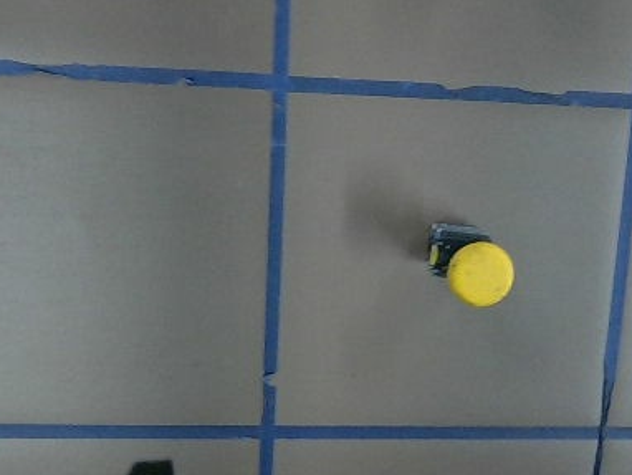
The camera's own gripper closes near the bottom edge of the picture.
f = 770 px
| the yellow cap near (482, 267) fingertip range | 11.5 inches |
